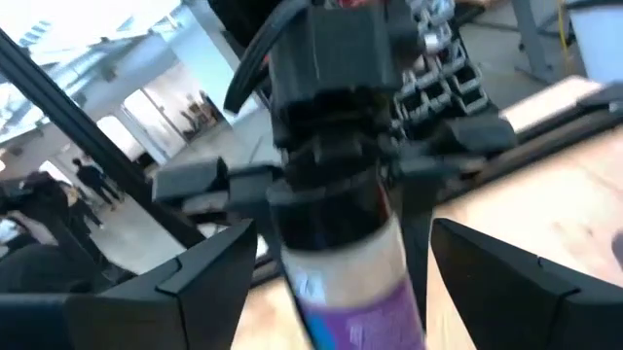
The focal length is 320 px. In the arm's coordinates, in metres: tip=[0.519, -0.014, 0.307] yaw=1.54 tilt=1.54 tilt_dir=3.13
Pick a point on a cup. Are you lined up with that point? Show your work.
Cup: pixel (354, 282)
Where the gripper would land if lowered straight down: (343, 231)
Error right in the image: about -0.005 m (as if seen from straight overhead; perspective puts the point's pixel right of the landing spot)
Error up in the image: about -0.006 m
Image right, in the arm's axes = (cos(yaw), sin(yaw)) = (cos(1.54), sin(1.54)) = (0.031, 1.000)
Image up, in the arm's axes = (-sin(yaw), cos(yaw)) = (-1.000, 0.031)
Move = error right * image right + error up * image up = -0.005 * (0.031, 1.000) + (-0.006) * (-1.000, 0.031) = (0.006, -0.005) m
Target = tip + move = (0.519, -0.014) + (0.006, -0.005) = (0.525, -0.019) m
Length of the move = sqrt(0.006^2 + (-0.005)^2) = 0.008 m
Lined up (within 0.02 m)? 0.008 < 0.02, so yes
